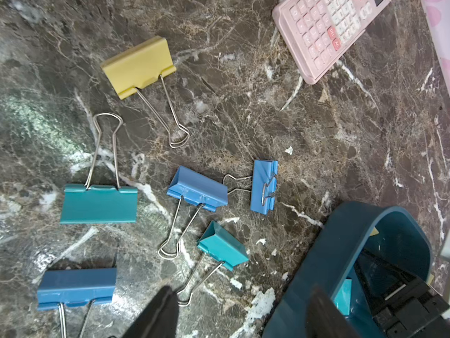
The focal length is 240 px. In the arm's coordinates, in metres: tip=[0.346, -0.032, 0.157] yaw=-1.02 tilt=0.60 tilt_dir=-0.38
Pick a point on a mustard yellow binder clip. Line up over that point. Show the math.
Mustard yellow binder clip: pixel (143, 64)
Where the gripper would land: (165, 203)
Error right in the image ≈ -0.015 m
Error up in the image ≈ 0.109 m
Image right, in the arm's axes = (cos(yaw), sin(yaw)) = (cos(-1.02), sin(-1.02)) = (0.523, -0.852)
Image up, in the arm's axes = (-sin(yaw), cos(yaw)) = (0.852, 0.523)
Move = error right * image right + error up * image up = -0.015 * (0.523, -0.852) + 0.109 * (0.852, 0.523) = (0.085, 0.070) m
New position = tip + move = (0.346, -0.032) + (0.085, 0.070) = (0.431, 0.038) m
Length of the move = sqrt(0.085^2 + 0.070^2) = 0.110 m
Lined up before the move (within 0.02 m)? 0.110 >= 0.02, so no
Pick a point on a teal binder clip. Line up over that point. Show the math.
Teal binder clip: pixel (93, 202)
Where the gripper would land: (165, 203)
Error right in the image ≈ -0.055 m
Error up in the image ≈ 0.012 m
Image right, in the arm's axes = (cos(yaw), sin(yaw)) = (cos(-1.02), sin(-1.02)) = (0.523, -0.852)
Image up, in the arm's axes = (-sin(yaw), cos(yaw)) = (0.852, 0.523)
Move = error right * image right + error up * image up = -0.055 * (0.523, -0.852) + 0.012 * (0.852, 0.523) = (-0.019, 0.053) m
New position = tip + move = (0.346, -0.032) + (-0.019, 0.053) = (0.327, 0.021) m
Length of the move = sqrt((-0.019)^2 + 0.053^2) = 0.056 m
Lined up before the move (within 0.02 m)? 0.056 >= 0.02, so no
